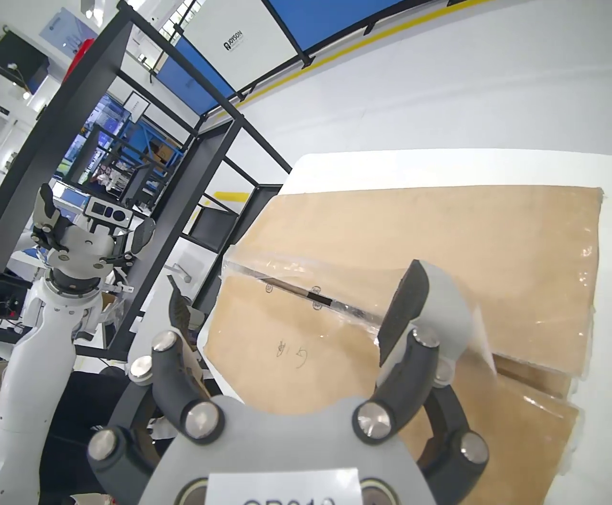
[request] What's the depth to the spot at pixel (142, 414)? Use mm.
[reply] 73 millimetres
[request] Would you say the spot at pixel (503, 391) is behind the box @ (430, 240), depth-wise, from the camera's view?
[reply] no
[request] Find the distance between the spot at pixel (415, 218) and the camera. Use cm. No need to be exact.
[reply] 19 centimetres
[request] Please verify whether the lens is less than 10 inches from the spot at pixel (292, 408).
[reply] yes
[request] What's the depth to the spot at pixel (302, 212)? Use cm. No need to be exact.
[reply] 28 centimetres
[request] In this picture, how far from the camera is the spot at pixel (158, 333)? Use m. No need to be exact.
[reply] 0.08 metres
